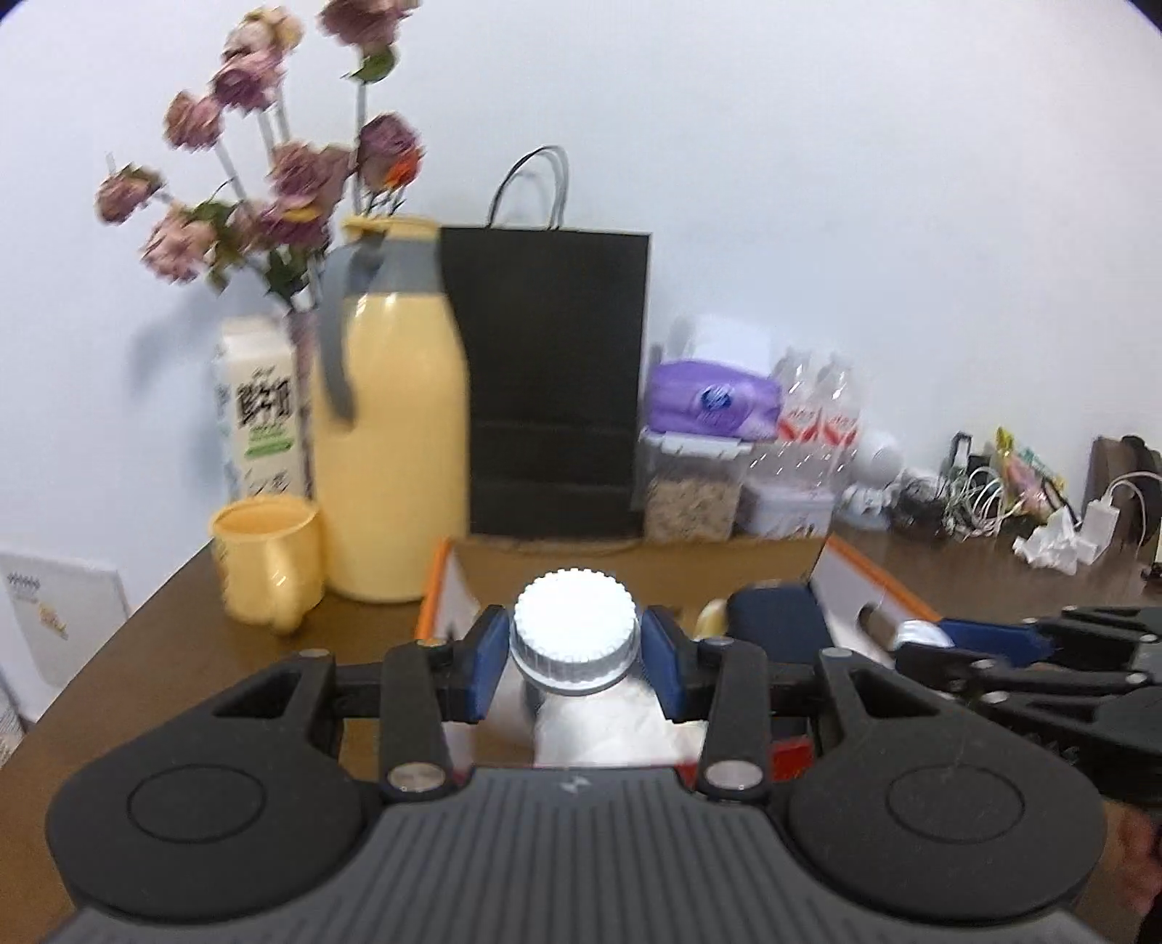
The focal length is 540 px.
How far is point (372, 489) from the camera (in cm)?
40.4
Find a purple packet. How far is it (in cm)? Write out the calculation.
Position in the image: (699, 398)
Opposite edges: (647, 393), (781, 406)
Size in the image = √((781 − 647)² + (406 − 393)²) = 135 px
Physical size ≈ 13.9 cm
Depth = focal length × physical size ÷ size in the image = 540 × 13.9 ÷ 135 = 55.6 cm
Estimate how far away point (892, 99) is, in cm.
55.2
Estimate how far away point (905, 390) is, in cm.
69.4
